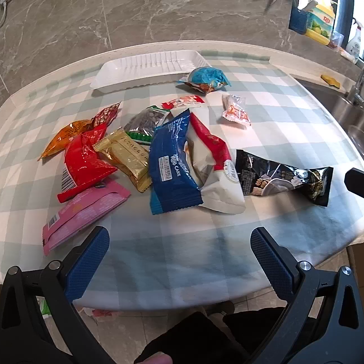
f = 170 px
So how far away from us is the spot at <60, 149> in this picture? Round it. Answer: roughly 23 centimetres
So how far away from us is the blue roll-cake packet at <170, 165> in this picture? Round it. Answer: roughly 17 centimetres
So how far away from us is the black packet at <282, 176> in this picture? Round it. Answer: roughly 17 centimetres
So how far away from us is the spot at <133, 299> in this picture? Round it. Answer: roughly 13 centimetres
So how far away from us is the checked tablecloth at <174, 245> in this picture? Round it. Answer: roughly 16 centimetres
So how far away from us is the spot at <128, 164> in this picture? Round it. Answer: roughly 20 centimetres
